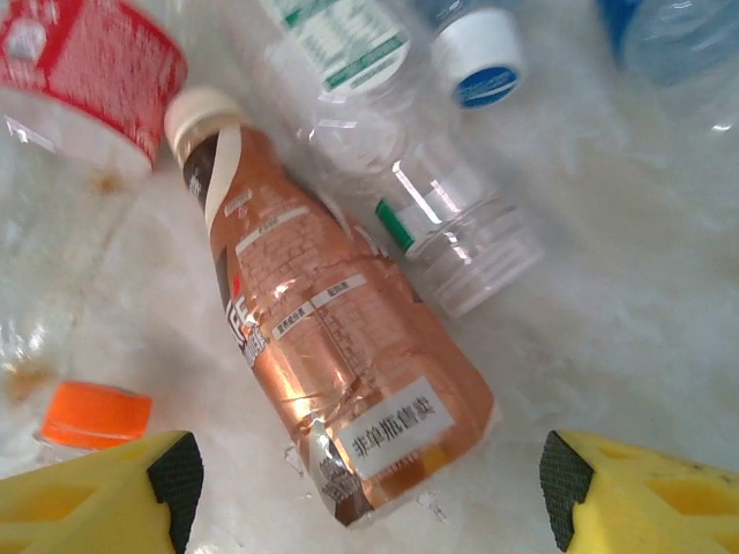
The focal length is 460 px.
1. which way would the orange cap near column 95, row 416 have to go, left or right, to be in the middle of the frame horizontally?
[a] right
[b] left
a
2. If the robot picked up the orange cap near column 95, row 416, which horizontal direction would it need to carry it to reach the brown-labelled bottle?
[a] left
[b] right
b
